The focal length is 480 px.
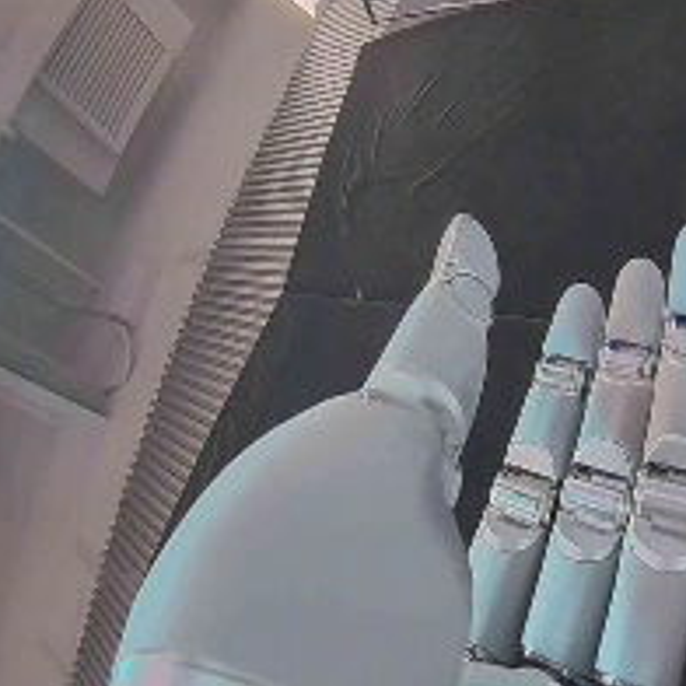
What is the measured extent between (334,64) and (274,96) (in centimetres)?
34.1

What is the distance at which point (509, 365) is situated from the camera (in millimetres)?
762

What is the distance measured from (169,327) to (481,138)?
1.21 meters

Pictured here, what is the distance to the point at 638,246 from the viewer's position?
0.69 m

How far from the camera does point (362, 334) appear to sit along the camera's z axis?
1036mm

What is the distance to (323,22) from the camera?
1.86m

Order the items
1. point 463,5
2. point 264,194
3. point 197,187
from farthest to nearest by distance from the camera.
point 197,187
point 264,194
point 463,5

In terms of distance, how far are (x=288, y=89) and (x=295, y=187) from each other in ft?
1.76

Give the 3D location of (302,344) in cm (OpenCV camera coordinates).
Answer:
(-9.9, 0.3, 115.1)

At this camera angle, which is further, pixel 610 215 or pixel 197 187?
pixel 197 187

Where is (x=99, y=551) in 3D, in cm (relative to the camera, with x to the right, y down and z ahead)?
(-86.7, 55.9, 149.3)

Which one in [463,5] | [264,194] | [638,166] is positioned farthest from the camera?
[264,194]

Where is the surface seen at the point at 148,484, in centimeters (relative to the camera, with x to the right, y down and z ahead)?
(-62.7, 34.9, 143.0)

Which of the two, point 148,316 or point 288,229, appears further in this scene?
point 148,316

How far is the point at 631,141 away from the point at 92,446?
1.95 metres

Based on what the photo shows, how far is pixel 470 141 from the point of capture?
40.73 inches

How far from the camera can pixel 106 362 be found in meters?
1.88

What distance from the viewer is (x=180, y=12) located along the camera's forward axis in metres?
2.08

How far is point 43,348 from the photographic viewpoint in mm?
1836

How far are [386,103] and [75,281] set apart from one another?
1463mm

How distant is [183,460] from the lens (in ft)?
4.42

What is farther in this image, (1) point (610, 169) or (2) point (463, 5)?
(2) point (463, 5)

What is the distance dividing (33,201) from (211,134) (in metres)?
0.82
